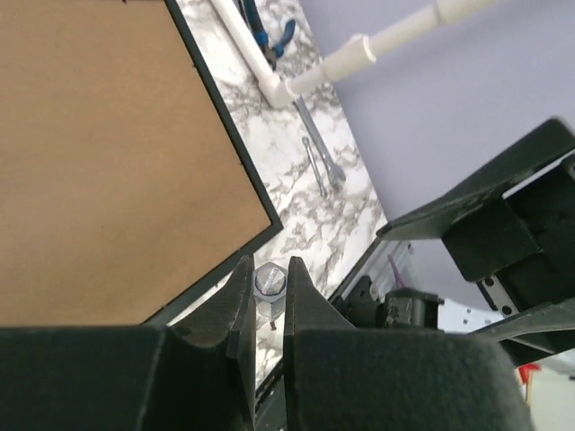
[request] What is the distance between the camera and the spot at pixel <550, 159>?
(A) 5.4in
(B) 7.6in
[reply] B
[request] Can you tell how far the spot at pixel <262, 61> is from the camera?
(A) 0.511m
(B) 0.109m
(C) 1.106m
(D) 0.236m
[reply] A
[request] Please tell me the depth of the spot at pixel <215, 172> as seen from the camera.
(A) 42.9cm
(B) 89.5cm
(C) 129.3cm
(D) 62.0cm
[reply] A
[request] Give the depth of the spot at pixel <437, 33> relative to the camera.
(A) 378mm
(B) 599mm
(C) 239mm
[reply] B
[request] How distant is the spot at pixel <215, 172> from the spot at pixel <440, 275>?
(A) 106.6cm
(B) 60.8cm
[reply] B
